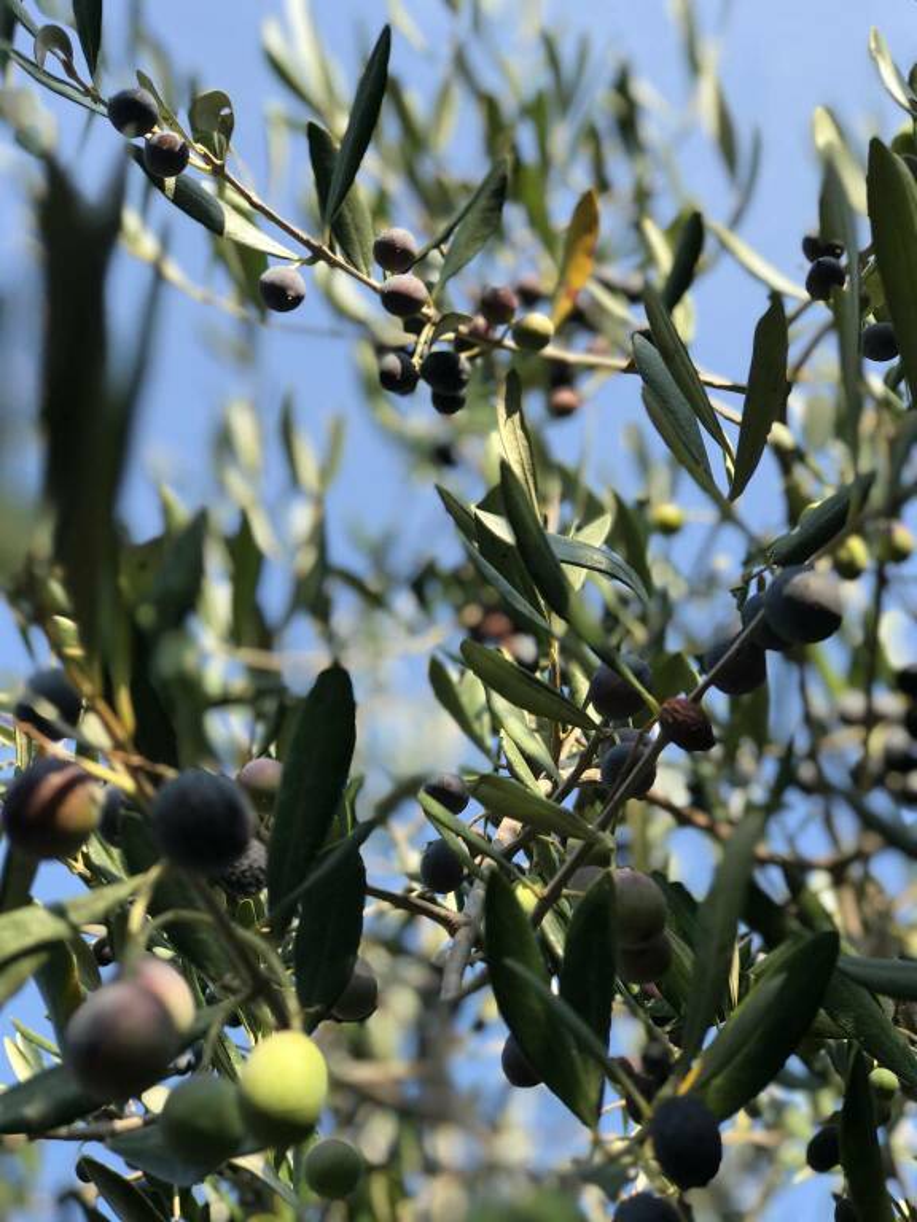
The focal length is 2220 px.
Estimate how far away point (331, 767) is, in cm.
40.1
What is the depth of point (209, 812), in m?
0.338
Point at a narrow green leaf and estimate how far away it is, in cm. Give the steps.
Location: (846, 301)
Edges: (833, 161), (855, 463)
Span in pixels = sqrt((855 - 833)^2 + (463 - 161)^2) = 303 px
Real span: about 5.4 cm
Distance = focal length * real span / span in pixels = 2220 * 5.4 / 303 = 39.6 cm
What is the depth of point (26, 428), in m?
0.282
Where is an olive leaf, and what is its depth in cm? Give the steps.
Location: (309, 785)
Edges: (277, 925), (341, 667)
Span in pixels = sqrt((341 - 277)^2 + (925 - 667)^2) = 266 px
Real span: about 4.8 cm
Distance = focal length * real span / span in pixels = 2220 * 4.8 / 266 = 40.1 cm
